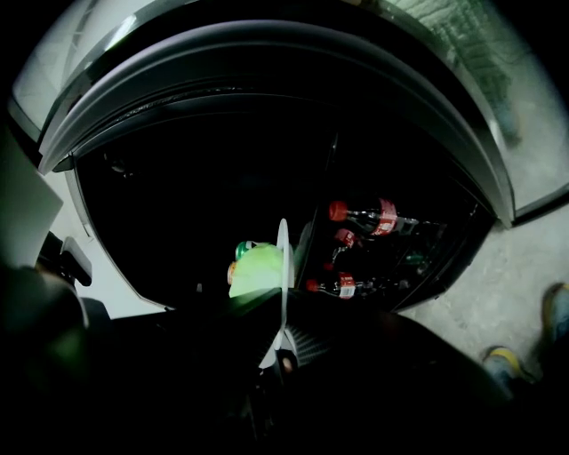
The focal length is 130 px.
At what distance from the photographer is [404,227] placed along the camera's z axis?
17.7 cm

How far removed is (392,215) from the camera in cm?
17.1

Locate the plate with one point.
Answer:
(287,259)

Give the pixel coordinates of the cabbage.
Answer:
(256, 269)

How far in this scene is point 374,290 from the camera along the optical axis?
0.976ft
